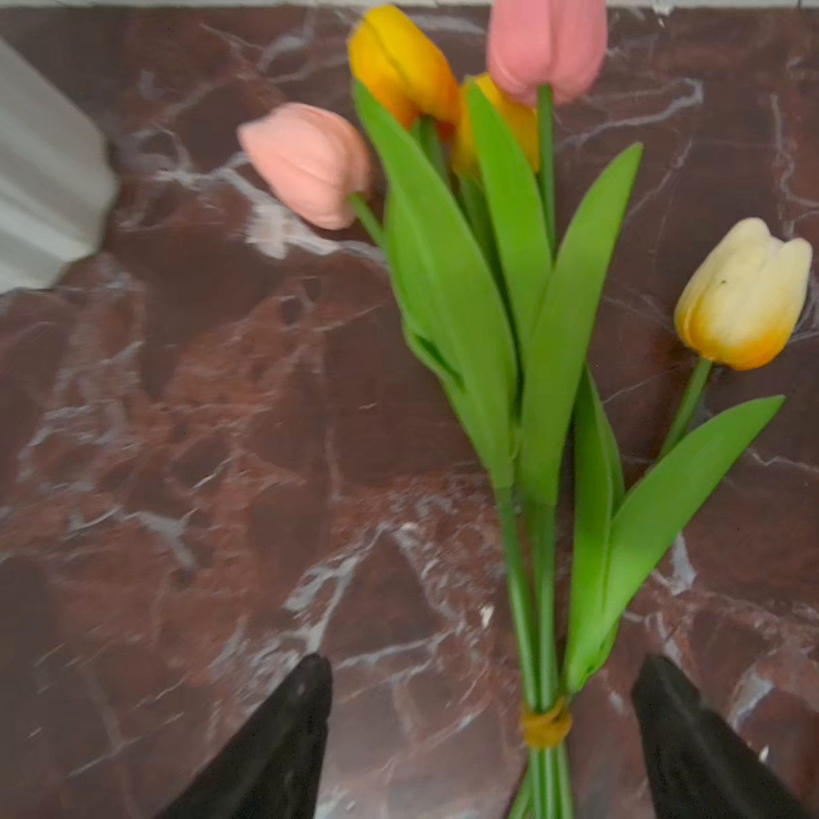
<question>Counting items across the picture from one side, which side, right or left, should you count from for the pink tulip @ <306, 149> to be counted before the cream-yellow tulip @ <743, 297>?</question>
<answer>Left</answer>
<question>Which direction in the picture, left or right, would the cream-yellow tulip @ <743, 297> travel if it were pushed directly toward the gripper?</question>
<answer>Left</answer>
